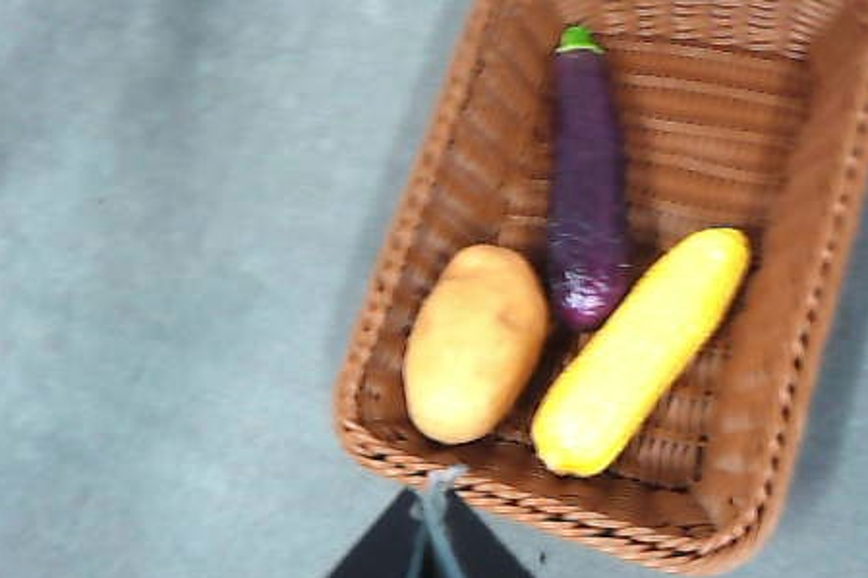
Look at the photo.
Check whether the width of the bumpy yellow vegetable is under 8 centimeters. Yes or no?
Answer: Yes
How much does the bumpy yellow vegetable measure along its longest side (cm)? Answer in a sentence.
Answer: That's around 13.4 centimeters.
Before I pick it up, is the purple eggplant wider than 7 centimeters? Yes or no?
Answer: No
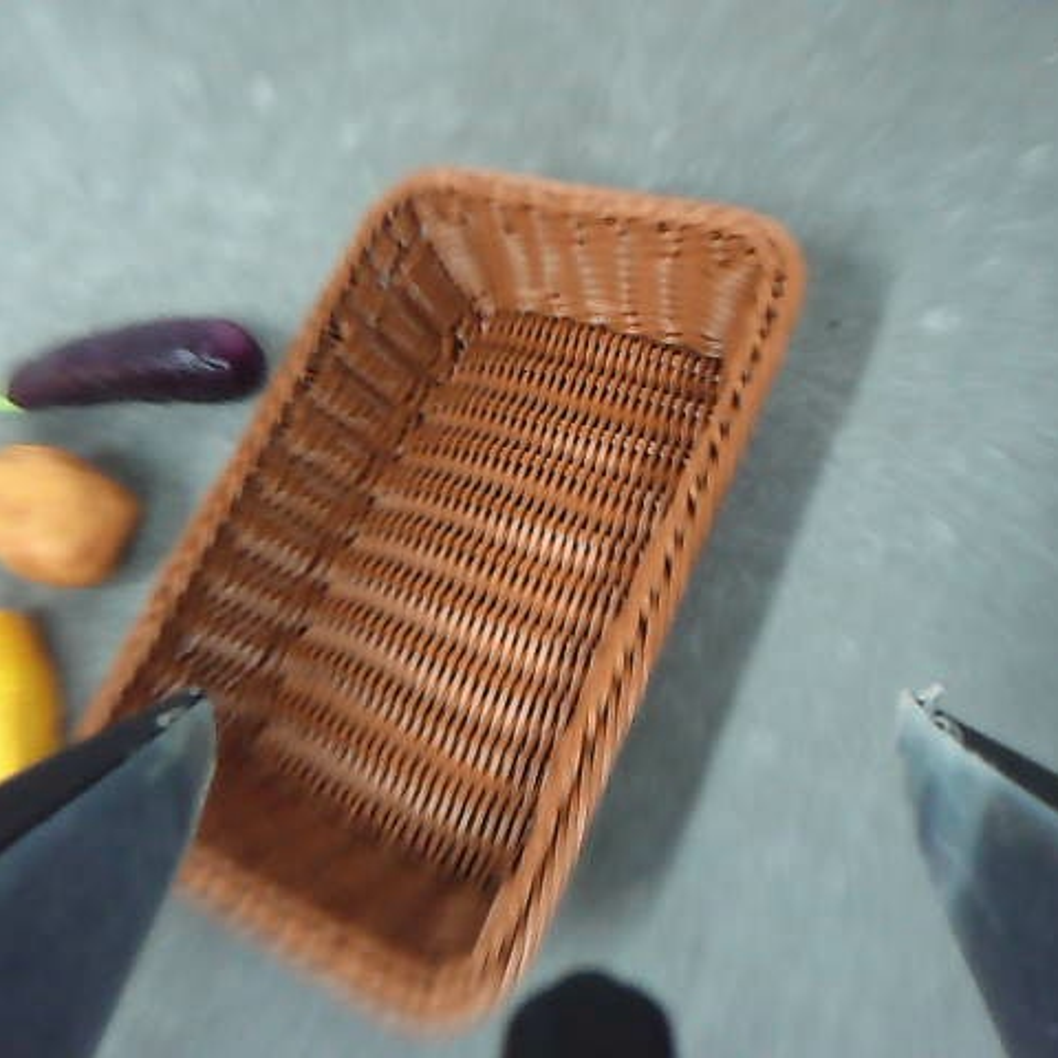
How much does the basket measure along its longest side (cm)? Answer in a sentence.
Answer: That's around 28.8 centimeters.
